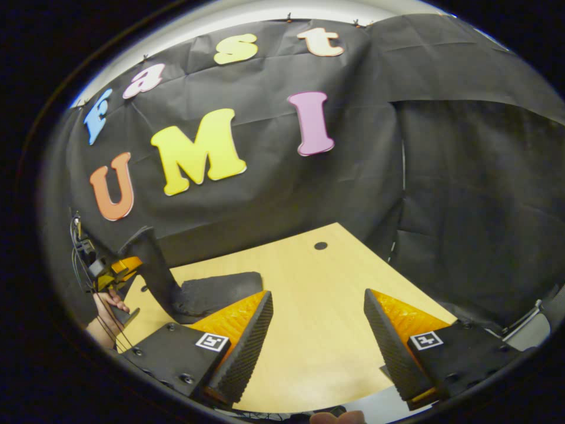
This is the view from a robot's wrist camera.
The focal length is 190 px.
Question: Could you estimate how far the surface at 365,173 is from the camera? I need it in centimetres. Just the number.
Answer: 74.7

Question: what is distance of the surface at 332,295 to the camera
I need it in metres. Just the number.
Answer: 0.436

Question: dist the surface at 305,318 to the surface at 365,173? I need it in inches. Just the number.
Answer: 26.8

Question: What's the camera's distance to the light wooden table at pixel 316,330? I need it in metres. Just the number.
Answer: 0.349

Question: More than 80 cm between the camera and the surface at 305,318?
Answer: nope

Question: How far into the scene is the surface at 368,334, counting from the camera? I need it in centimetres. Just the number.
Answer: 29.6

